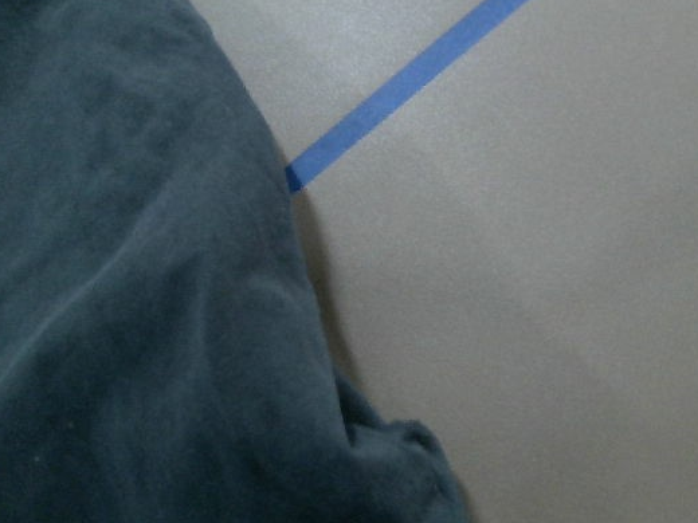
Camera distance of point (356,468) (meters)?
0.151
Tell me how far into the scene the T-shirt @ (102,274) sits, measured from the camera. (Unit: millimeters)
180
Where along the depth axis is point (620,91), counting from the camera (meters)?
0.180
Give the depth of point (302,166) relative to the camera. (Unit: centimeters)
20.4
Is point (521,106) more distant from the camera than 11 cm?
Yes.
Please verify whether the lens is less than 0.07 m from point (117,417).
No.
